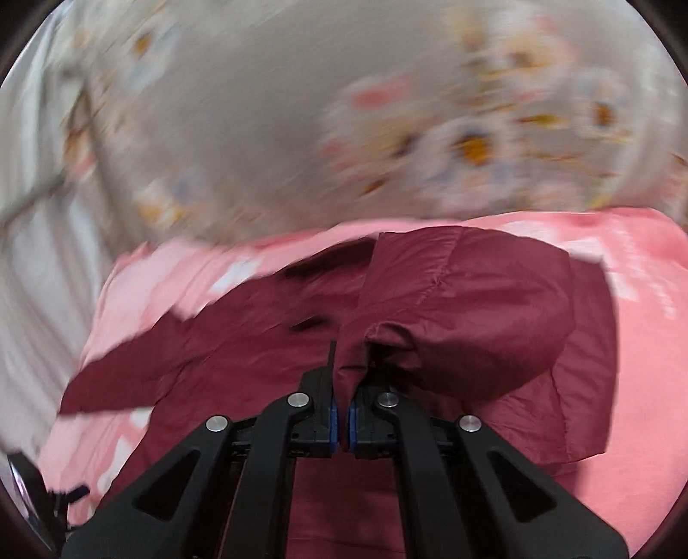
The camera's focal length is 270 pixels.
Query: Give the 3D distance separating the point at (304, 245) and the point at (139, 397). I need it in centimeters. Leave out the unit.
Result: 43.4
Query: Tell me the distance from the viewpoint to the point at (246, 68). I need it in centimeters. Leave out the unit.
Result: 29.2
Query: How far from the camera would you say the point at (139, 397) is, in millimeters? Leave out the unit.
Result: 311
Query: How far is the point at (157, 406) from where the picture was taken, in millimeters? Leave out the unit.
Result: 291
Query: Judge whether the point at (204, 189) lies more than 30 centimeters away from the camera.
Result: yep
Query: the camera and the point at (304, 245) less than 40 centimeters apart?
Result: nope
